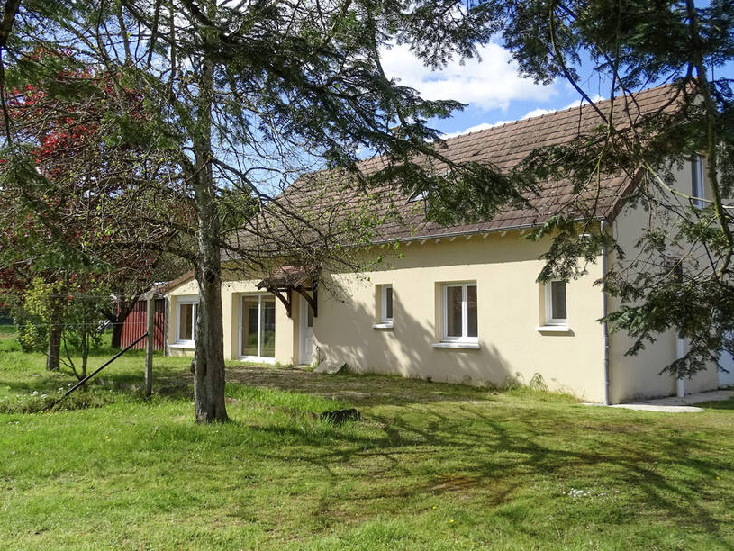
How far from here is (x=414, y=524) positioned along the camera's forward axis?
470 centimetres

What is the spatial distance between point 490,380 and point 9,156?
10.2 meters

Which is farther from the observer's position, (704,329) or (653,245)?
(653,245)

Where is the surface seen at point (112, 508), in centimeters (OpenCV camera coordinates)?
(-209, 191, 490)

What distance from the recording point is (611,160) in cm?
588

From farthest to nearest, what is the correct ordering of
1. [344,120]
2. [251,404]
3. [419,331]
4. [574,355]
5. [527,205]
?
1. [419,331]
2. [574,355]
3. [251,404]
4. [527,205]
5. [344,120]

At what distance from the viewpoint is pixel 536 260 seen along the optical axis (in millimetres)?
11907

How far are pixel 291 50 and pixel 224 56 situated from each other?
52 cm

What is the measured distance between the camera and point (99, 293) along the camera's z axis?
10358mm

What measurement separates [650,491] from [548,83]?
399 centimetres

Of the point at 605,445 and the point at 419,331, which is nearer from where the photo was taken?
the point at 605,445

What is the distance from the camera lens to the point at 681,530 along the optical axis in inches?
186

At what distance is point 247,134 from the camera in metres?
5.67

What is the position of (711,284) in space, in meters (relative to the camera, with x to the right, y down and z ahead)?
(2.79, 0.07, 5.03)

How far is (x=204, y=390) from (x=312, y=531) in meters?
3.99

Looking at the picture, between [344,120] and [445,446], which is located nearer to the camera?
[344,120]

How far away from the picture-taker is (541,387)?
38.5 ft

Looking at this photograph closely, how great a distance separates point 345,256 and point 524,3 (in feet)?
14.0

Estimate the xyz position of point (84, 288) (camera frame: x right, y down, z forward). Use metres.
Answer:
(-5.03, 0.23, 10.49)

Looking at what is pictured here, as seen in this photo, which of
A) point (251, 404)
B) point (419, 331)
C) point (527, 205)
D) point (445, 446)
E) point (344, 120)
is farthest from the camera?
point (419, 331)

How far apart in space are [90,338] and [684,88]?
12556 mm

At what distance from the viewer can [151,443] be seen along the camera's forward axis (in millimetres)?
6990

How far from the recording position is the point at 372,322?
15.0m
